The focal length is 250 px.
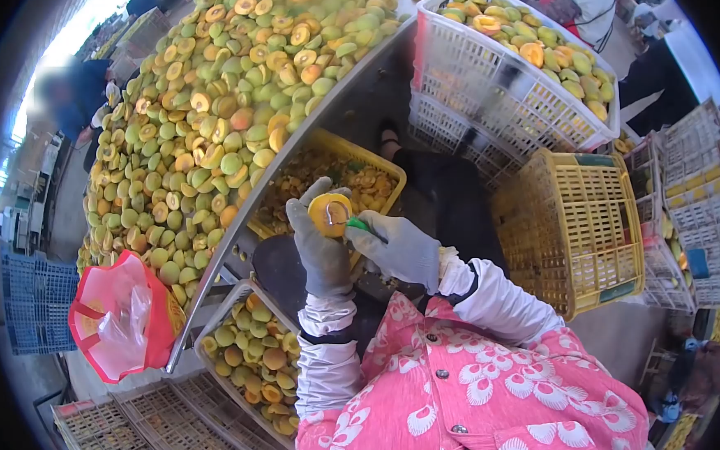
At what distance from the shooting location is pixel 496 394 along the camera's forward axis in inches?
6.78

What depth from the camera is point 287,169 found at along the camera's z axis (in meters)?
0.816

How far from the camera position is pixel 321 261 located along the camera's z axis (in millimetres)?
297

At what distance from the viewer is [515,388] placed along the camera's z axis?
0.170 m

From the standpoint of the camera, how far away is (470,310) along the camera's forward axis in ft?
0.935

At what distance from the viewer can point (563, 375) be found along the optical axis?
0.532 ft

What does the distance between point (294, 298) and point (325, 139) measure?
48.8cm

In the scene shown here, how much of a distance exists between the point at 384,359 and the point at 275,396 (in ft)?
1.498

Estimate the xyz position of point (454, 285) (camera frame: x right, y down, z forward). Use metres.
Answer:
(0.113, 0.072, 0.282)

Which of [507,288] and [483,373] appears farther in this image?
[507,288]

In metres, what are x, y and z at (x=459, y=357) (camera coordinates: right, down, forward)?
(0.117, 0.155, 0.253)

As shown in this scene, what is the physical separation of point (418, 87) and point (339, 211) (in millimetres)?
531

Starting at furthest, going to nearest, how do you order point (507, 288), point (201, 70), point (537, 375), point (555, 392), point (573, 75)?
point (201, 70) > point (573, 75) > point (507, 288) > point (537, 375) > point (555, 392)

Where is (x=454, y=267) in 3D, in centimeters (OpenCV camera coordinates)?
(11.2, 5.0, 28.3)

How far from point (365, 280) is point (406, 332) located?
0.518 m

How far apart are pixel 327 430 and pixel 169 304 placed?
16.03 inches

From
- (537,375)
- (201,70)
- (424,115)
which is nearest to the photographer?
(537,375)

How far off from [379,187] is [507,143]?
0.393 m

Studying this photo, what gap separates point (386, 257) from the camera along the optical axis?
300 mm

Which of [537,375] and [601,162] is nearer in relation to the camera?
[537,375]

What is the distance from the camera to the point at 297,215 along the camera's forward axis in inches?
11.37

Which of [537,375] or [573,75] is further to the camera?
[573,75]

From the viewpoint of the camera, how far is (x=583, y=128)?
0.345 meters
